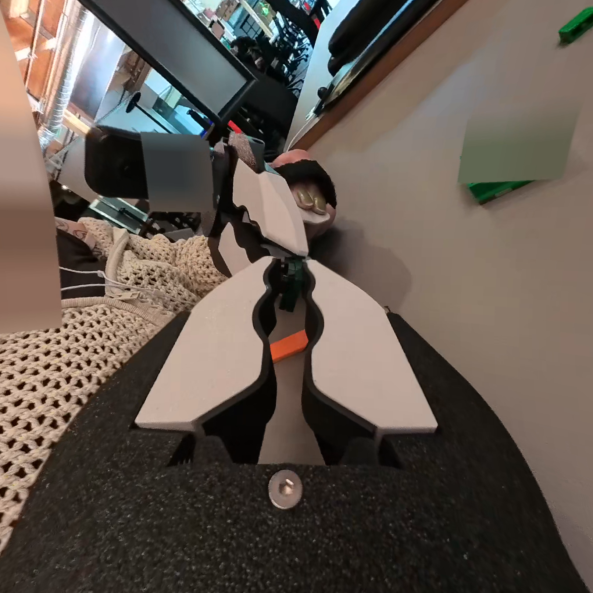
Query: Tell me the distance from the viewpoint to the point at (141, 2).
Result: I'd say 20.9 in.
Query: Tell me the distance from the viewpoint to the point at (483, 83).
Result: I'd say 9.1 in.
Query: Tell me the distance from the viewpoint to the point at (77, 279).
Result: I'd say 11.1 in.
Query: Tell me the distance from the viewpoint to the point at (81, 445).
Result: I'd say 2.3 in.
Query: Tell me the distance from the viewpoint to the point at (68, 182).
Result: I'd say 170.0 in.
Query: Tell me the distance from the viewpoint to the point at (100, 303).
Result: I'd say 10.0 in.
